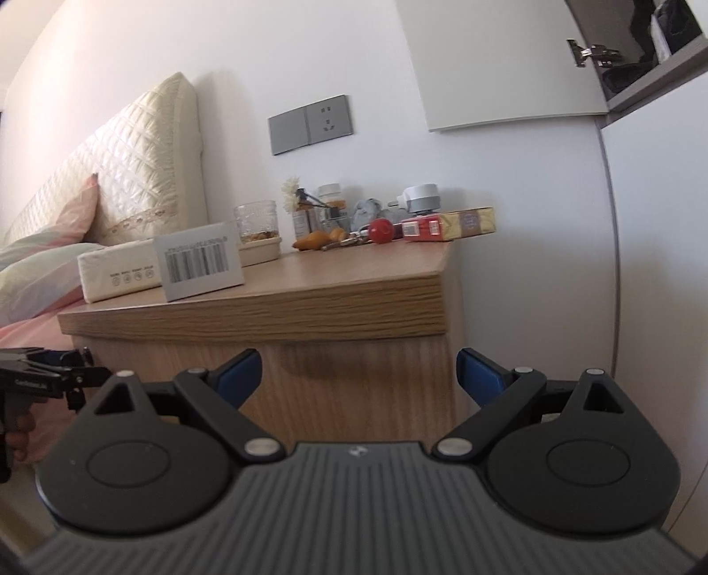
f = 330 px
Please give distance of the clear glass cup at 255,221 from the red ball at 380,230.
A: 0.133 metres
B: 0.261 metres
B
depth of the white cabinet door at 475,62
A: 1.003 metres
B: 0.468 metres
B
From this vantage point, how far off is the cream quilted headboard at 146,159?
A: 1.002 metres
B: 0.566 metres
B
